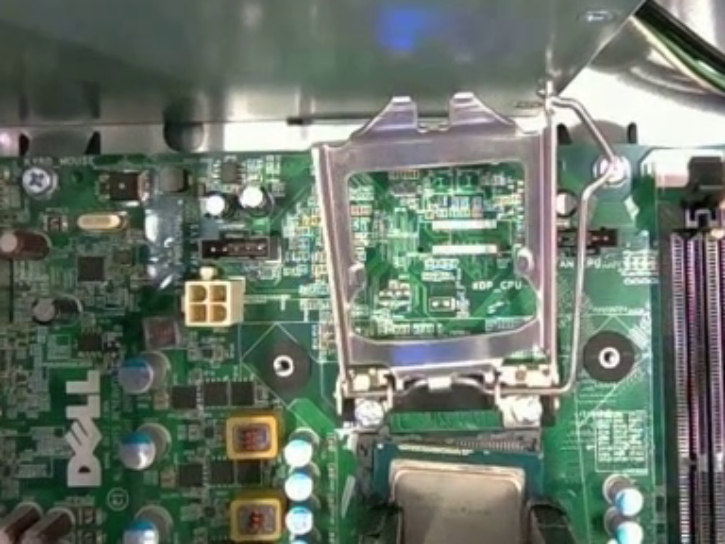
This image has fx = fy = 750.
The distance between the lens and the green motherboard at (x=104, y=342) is 17.8 centimetres.
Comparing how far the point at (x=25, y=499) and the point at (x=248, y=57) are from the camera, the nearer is the point at (x=248, y=57).
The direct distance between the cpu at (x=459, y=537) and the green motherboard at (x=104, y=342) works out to 9.2 centimetres.
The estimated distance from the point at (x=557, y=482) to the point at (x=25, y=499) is 12.3 centimetres.
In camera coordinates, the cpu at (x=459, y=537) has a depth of 16.7 centimetres.
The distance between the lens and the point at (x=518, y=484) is 16.7 centimetres.
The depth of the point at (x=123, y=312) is 17.8 centimetres.
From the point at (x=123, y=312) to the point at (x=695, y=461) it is 13.6 centimetres.
